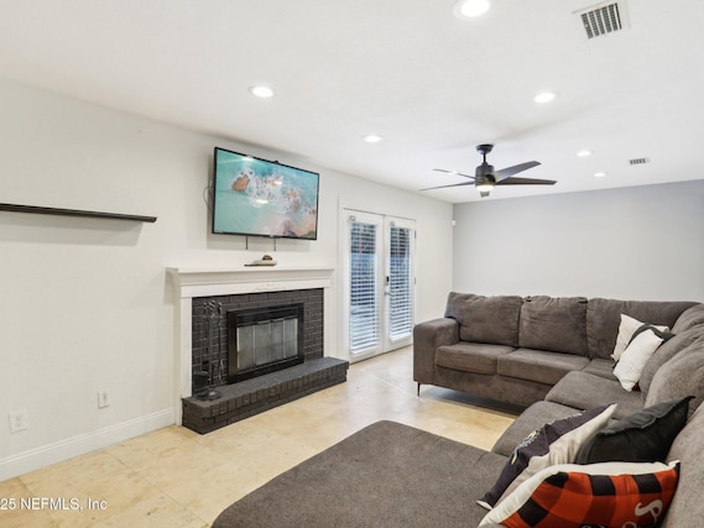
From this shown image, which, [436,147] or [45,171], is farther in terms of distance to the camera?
[436,147]

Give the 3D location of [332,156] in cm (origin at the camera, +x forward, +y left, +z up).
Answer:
(421, 21, 115)

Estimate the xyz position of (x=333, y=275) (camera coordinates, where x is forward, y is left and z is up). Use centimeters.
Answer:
(479, 22, -14)

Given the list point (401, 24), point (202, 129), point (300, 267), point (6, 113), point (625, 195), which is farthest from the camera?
point (625, 195)

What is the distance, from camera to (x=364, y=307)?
5.31 m

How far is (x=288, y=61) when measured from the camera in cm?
223

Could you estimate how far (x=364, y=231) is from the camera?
5.32 metres

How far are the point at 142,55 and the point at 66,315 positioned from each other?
180cm

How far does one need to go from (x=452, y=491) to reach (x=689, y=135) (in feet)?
12.4

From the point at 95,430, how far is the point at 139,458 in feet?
1.43

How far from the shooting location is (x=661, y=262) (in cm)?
530

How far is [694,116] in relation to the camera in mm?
2898

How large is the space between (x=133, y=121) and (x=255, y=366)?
7.65 feet

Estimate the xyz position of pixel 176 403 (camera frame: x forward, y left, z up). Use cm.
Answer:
(331, 145, -116)

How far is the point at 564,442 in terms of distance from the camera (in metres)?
1.21

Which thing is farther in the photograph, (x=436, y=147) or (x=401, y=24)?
(x=436, y=147)

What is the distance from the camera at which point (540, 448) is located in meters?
1.29

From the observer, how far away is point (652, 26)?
1.79m

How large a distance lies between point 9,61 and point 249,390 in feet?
8.92

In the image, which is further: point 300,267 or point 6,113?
point 300,267

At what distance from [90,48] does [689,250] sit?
669cm

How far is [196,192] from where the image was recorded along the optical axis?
3479mm

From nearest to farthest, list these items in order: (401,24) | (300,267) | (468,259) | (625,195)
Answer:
1. (401,24)
2. (300,267)
3. (625,195)
4. (468,259)
